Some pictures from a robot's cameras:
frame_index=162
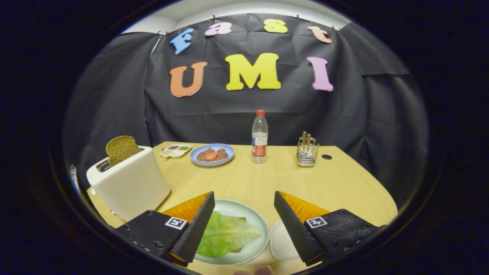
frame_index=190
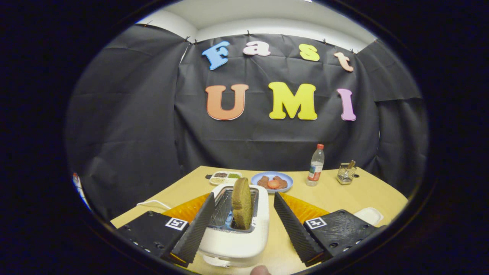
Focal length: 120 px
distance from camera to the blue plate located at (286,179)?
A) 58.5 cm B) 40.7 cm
A

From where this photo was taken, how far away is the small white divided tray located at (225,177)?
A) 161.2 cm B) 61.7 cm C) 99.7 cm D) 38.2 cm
B

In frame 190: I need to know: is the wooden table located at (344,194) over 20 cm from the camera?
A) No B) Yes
B

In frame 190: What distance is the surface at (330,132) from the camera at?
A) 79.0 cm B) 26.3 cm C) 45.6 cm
A

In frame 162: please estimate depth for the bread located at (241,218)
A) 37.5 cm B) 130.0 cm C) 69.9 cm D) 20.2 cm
D

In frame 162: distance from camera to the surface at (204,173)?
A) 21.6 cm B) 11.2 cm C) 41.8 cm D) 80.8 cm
C

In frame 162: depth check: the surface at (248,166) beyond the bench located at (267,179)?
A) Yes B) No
A

